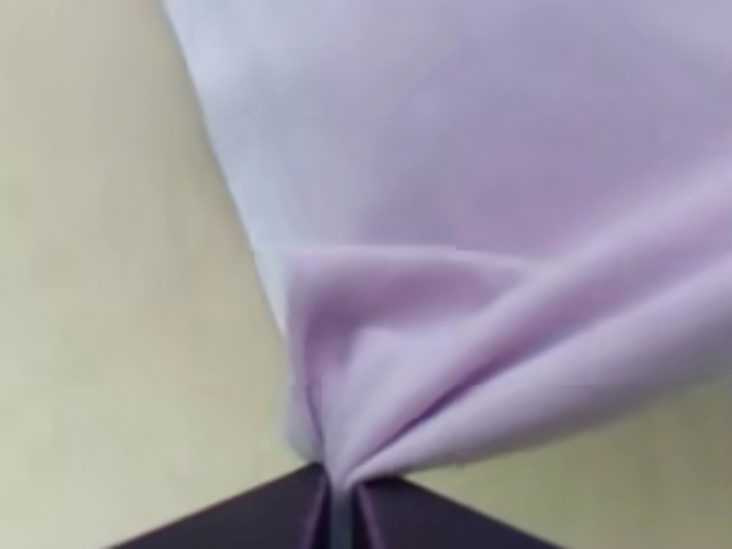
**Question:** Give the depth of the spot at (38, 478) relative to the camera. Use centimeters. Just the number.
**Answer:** 16.8

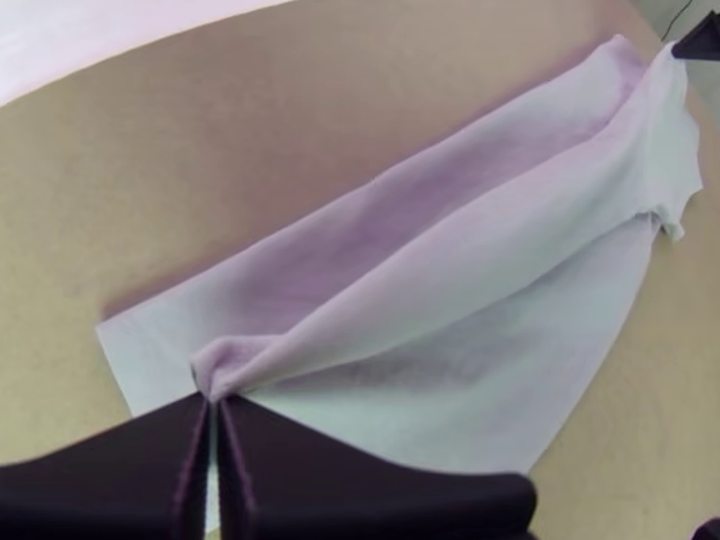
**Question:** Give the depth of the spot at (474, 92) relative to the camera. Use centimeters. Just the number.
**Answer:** 35.4

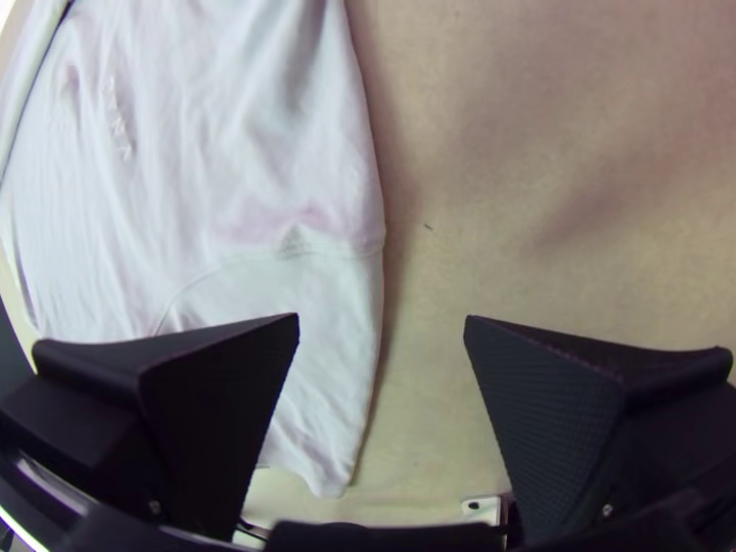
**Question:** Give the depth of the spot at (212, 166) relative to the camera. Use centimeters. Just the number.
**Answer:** 15.2

